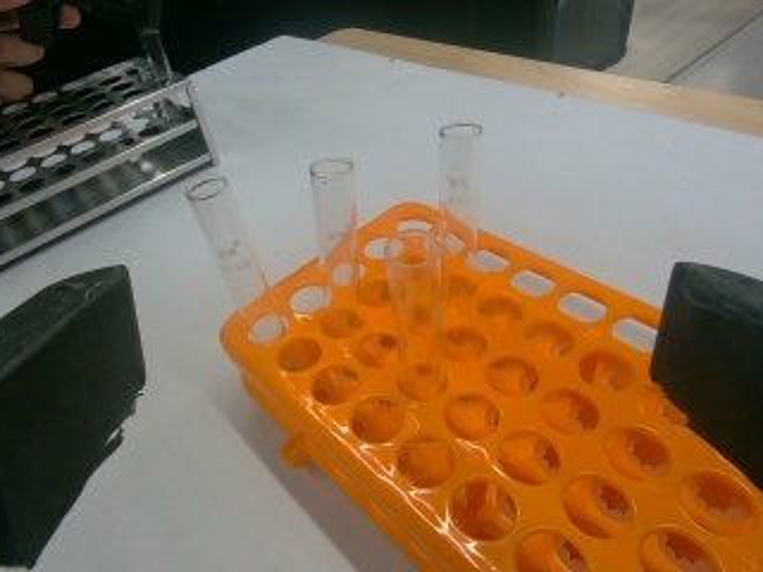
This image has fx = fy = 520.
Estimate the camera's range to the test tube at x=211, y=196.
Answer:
6.8in
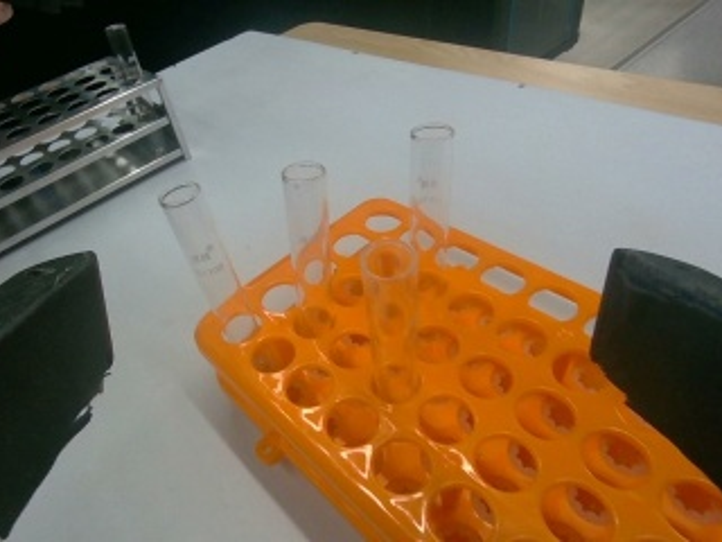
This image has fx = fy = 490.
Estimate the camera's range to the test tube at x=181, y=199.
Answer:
6.6in
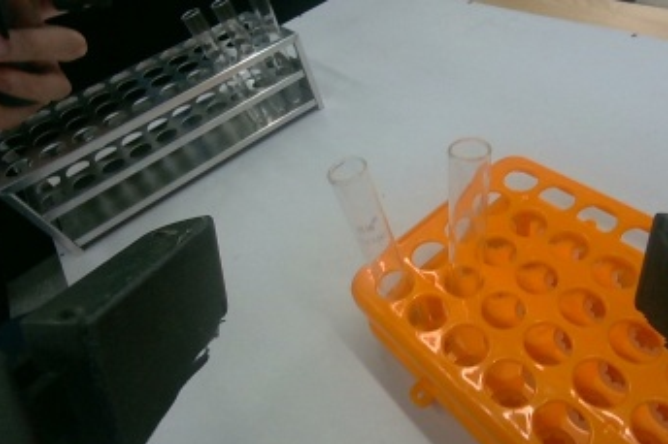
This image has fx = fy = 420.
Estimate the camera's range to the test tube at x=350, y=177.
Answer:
6.1in
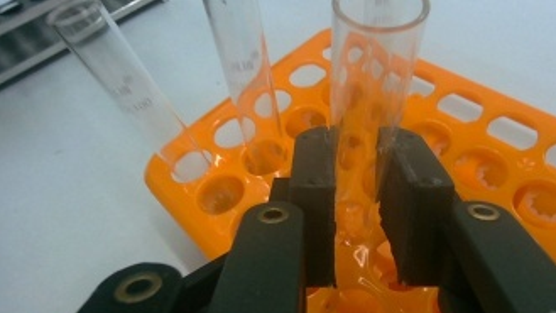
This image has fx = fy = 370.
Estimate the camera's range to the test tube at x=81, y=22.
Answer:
3.9in
